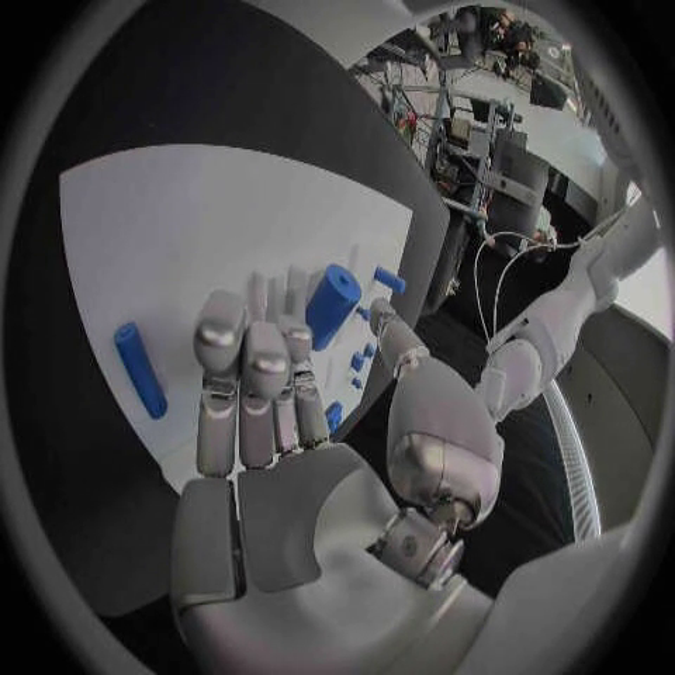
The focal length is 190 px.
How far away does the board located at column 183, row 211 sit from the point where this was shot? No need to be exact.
The depth is 72 millimetres.
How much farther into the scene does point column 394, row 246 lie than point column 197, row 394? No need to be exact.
145 millimetres farther.
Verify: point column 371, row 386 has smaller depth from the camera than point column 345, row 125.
no
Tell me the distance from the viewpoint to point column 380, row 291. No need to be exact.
Close to 283 millimetres.
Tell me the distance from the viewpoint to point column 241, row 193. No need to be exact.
I'd estimate 91 millimetres.
